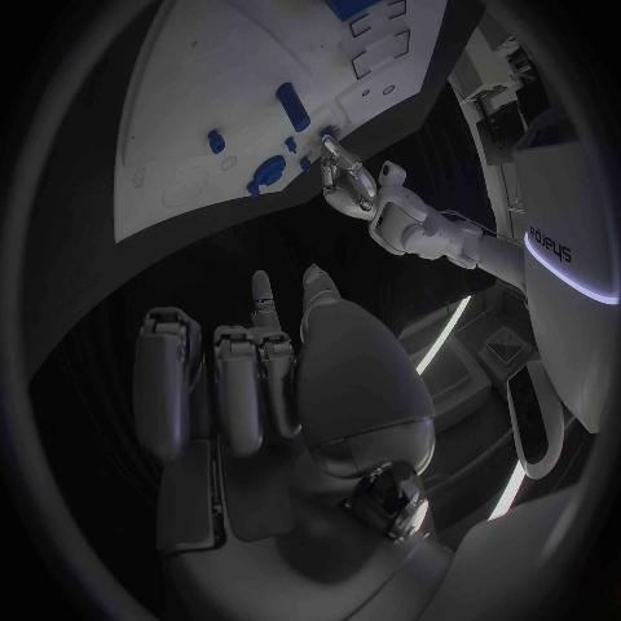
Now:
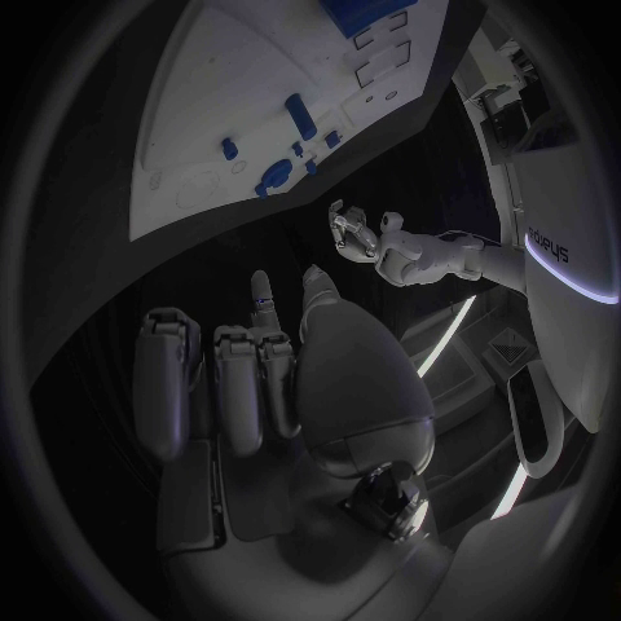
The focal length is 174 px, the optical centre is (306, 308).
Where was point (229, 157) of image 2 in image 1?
[216, 150]
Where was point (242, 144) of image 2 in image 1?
[230, 136]
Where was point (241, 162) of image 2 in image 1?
[230, 157]
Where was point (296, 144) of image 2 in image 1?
[290, 139]
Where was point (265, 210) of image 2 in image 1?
[259, 210]
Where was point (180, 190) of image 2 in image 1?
[166, 188]
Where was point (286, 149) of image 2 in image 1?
[279, 144]
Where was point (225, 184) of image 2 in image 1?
[215, 181]
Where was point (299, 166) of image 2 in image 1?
[293, 163]
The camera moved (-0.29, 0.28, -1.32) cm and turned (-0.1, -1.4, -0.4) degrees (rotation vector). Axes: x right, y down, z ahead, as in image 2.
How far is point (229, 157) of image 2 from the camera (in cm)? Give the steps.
Match in image 1: (216, 150)
Lens distortion: too large to triangulate
Estimated depth ≈ 12.9 cm
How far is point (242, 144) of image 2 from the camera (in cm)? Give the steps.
Match in image 1: (230, 136)
Lens distortion: too large to triangulate
Estimated depth ≈ 14.7 cm
